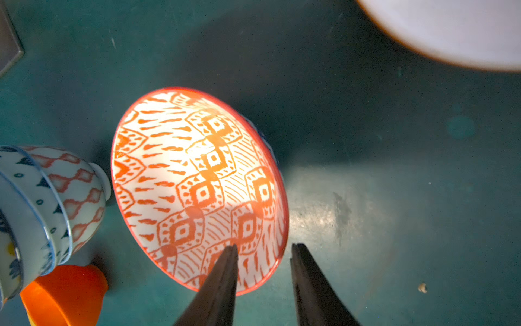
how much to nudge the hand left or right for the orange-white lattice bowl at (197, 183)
Something like 5.2 cm to the left.
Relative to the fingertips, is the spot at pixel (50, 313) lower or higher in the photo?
The spot at pixel (50, 313) is lower in the photo.
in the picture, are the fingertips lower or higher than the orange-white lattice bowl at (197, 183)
The fingertips are lower in the picture.
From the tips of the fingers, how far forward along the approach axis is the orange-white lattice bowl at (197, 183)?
5.3 cm along the approach axis.
